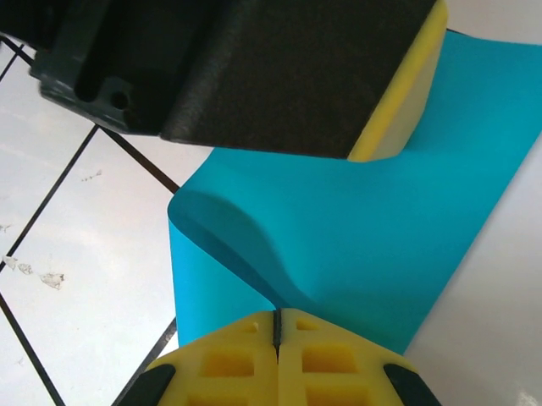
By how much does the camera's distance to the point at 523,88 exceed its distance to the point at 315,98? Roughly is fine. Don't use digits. Four centimetres.
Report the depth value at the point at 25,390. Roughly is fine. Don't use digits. Fifteen centimetres.
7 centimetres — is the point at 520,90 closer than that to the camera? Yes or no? No.
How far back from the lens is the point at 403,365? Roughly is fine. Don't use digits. Six centimetres.
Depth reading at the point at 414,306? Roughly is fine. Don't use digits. Ten centimetres.
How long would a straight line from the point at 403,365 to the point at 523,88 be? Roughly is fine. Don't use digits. Nine centimetres.
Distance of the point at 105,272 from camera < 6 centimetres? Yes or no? No.
